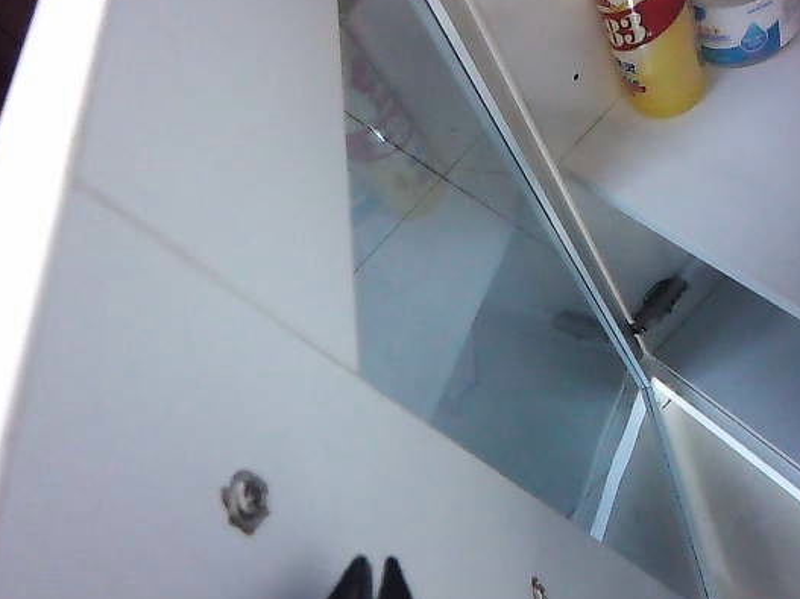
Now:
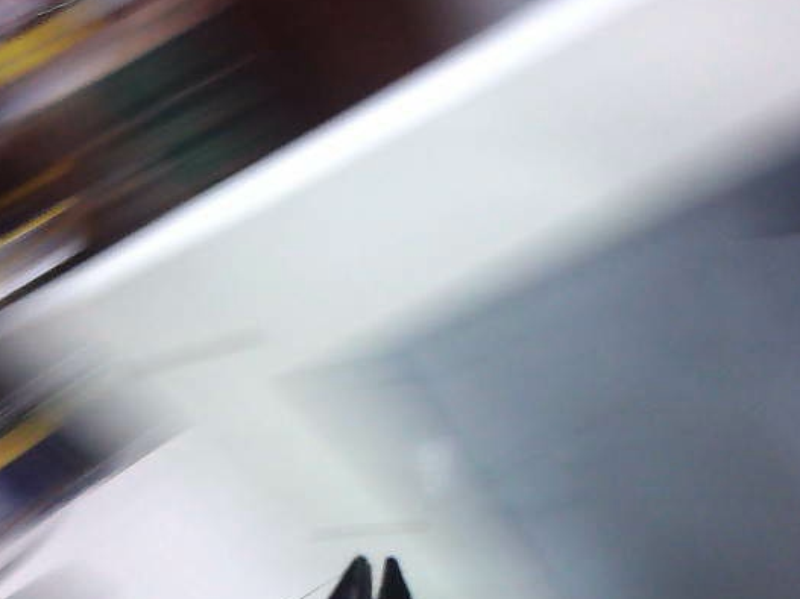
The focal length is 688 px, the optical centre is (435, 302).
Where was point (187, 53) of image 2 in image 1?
out of view
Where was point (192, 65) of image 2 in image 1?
out of view
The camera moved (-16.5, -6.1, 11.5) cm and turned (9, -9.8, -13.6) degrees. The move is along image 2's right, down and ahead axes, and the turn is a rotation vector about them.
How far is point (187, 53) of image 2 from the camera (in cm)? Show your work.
In image 1: out of view, so can't triangulate
Depth by eye ≈ 86.3 cm
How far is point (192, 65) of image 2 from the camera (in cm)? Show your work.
In image 1: out of view, so can't triangulate
Depth by eye ≈ 87.2 cm
